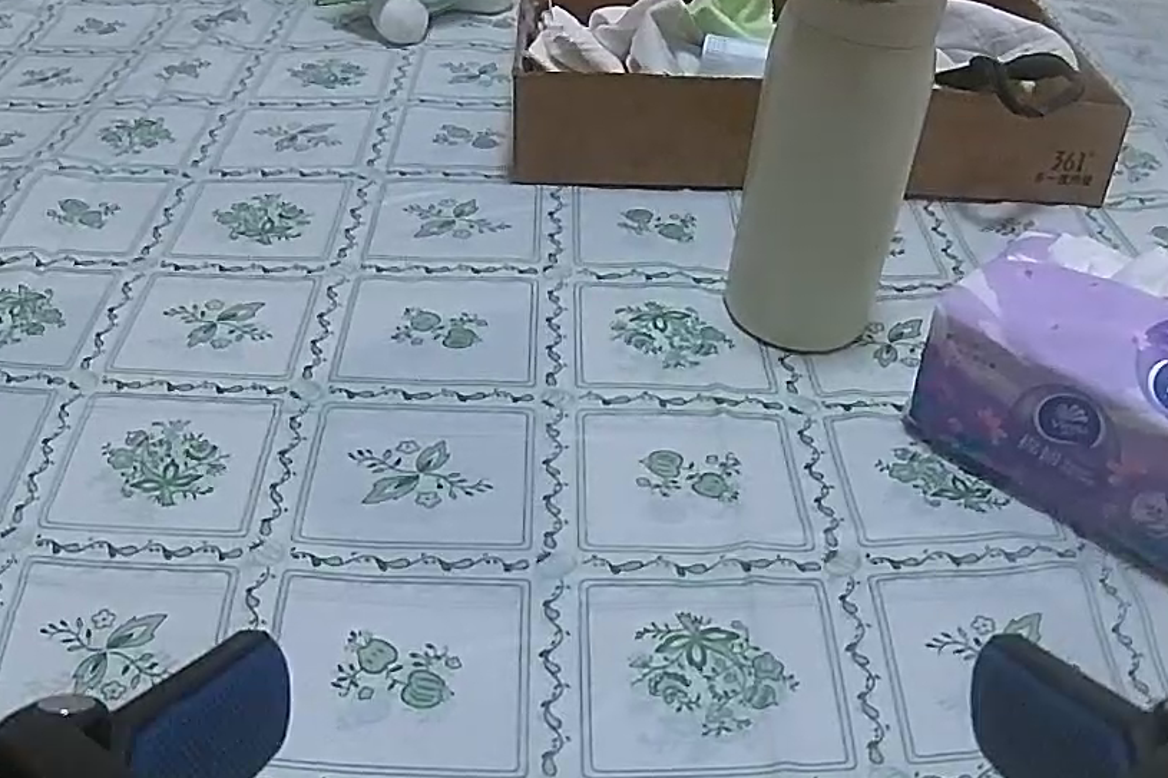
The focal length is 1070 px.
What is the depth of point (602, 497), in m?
0.382
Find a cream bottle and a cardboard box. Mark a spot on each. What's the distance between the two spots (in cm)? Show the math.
Cream bottle: at (834, 136), depth ≈ 39.7 cm
Cardboard box: at (634, 129), depth ≈ 52.5 cm
Offset in the image plane ≈ 8.3 cm
Depth offset = 52.5 - 39.7 = 12.8 cm
Straight-line distance = √(offset in the image plane² + depth offset²) = √(8.3² + 12.8²) = 15.3 cm
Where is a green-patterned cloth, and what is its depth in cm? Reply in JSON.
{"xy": [86, 334], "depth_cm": 42.5}
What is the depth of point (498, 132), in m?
0.584
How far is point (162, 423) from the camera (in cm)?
39.0
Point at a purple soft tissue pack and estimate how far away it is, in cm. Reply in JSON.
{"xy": [1098, 400], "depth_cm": 35.2}
